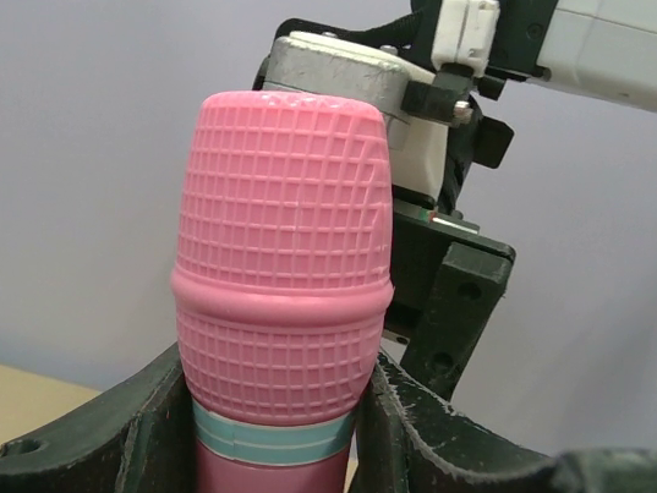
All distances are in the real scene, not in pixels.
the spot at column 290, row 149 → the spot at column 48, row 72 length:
569 mm
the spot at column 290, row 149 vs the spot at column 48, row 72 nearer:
the spot at column 290, row 149
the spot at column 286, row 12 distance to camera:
513 mm
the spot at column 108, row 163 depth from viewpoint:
573 mm
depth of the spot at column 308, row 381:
97 mm
